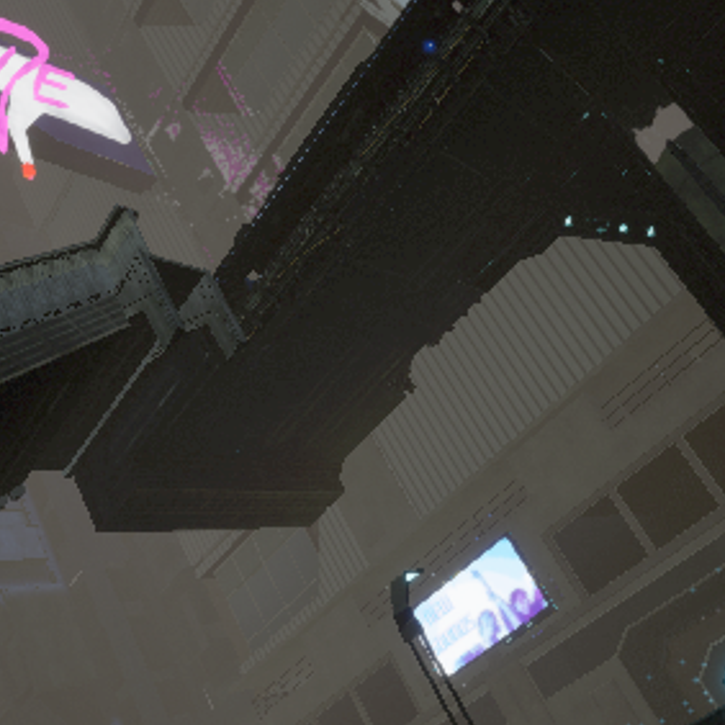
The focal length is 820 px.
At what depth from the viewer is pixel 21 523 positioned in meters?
45.8

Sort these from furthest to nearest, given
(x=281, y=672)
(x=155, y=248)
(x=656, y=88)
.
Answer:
(x=155, y=248) → (x=281, y=672) → (x=656, y=88)

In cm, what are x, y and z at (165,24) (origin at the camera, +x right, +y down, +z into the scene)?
(-898, -1499, 4361)

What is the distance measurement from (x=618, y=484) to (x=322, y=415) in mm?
11494

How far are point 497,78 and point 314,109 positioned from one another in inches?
962

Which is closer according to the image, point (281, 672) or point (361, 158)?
point (361, 158)

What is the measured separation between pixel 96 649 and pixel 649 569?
3034 cm

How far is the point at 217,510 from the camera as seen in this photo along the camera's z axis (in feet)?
58.5

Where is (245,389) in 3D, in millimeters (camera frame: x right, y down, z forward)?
(-2184, 654, 16035)

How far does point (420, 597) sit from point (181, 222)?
2124 cm

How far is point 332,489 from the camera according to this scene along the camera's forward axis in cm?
1973

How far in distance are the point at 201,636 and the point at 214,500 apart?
26176 millimetres

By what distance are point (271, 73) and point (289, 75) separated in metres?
1.94

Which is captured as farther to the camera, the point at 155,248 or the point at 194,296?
the point at 155,248

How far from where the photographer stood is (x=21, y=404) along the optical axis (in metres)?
12.3

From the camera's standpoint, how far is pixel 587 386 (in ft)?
84.8

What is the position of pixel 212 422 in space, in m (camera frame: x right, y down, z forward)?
(-2.90, 1.31, 16.36)

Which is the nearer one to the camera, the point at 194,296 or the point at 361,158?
the point at 361,158

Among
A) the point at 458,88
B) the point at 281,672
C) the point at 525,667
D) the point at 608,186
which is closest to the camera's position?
the point at 458,88

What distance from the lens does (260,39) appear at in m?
39.1

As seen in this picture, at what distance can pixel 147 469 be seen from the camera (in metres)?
16.2

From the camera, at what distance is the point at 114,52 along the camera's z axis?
148 feet

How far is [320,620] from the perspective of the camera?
3188 centimetres
